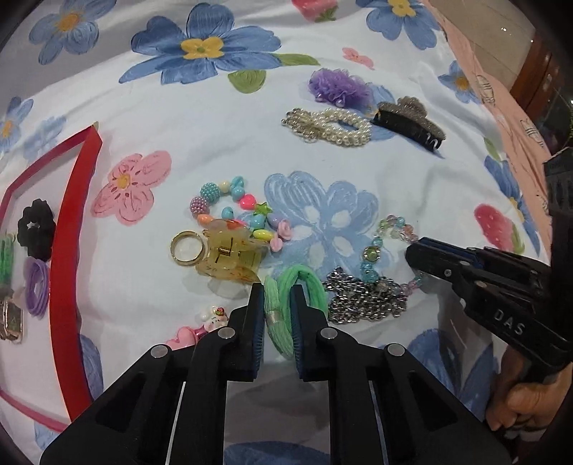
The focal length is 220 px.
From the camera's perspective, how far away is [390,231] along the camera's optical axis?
151mm

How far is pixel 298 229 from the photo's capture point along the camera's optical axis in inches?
5.73

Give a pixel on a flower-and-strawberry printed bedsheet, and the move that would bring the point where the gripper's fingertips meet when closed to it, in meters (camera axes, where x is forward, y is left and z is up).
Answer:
[201,118], offset (0.058, 0.074, 0.151)

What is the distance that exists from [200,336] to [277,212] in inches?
3.70

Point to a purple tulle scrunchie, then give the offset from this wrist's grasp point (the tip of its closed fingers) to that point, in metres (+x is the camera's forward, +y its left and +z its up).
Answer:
[338, 86], offset (0.081, -0.074, 0.211)

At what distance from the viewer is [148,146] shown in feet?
0.560

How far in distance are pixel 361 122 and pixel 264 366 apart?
0.751 feet

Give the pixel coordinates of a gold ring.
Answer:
(188, 249)

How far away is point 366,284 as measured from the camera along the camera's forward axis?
0.434 feet

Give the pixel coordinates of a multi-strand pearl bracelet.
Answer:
(330, 127)

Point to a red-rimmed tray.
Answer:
(72, 222)

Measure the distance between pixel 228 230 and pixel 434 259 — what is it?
5.16 inches

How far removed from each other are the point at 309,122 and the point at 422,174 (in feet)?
0.412

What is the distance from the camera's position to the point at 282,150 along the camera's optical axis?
0.177 meters

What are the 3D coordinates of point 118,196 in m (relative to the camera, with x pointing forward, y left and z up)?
(0.148, 0.132, 0.033)

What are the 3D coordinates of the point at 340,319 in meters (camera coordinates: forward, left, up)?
(0.123, -0.039, -0.051)

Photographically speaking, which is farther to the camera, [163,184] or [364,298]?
[163,184]

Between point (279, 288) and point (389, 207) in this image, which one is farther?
point (389, 207)

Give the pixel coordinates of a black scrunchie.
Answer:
(36, 229)

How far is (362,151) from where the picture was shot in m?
0.186

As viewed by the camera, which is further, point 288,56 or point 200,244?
point 288,56

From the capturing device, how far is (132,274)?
123 millimetres

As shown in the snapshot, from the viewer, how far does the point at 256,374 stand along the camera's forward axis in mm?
66
